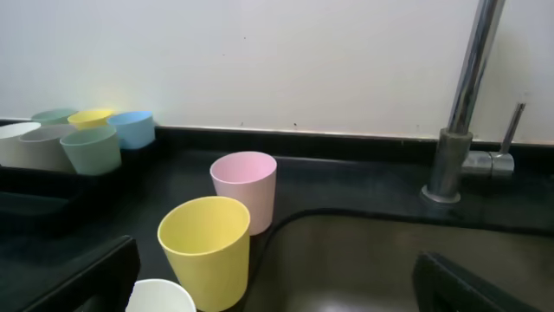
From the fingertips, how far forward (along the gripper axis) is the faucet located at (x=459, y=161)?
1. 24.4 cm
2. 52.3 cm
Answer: 1. 24.4 cm
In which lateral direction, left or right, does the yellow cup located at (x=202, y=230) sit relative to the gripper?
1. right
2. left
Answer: 2. left
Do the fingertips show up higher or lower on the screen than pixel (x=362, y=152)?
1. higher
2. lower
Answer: 2. lower
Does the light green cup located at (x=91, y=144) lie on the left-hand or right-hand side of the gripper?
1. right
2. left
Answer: 2. left
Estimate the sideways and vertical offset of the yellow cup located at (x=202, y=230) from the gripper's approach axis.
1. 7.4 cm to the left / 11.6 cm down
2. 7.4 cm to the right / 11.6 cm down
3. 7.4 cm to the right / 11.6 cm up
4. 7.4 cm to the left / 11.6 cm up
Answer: 1. 7.4 cm to the left / 11.6 cm down
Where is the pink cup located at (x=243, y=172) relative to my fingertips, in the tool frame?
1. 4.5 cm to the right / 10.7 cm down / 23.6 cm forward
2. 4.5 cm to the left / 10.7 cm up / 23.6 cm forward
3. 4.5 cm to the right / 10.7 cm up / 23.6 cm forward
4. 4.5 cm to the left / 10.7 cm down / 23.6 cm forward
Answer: 4. 4.5 cm to the left / 10.7 cm down / 23.6 cm forward
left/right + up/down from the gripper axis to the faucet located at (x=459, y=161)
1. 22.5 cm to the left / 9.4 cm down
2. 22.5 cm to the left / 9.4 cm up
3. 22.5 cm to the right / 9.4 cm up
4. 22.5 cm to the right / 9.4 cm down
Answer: 4. 22.5 cm to the right / 9.4 cm down
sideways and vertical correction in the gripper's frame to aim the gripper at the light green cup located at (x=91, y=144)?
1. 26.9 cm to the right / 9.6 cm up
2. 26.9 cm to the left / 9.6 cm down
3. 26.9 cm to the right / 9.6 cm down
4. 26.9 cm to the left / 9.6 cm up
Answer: 2. 26.9 cm to the left / 9.6 cm down
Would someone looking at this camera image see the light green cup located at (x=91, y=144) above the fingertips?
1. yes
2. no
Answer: 1. yes
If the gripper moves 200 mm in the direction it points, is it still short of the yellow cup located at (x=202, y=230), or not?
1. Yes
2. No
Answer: 2. No
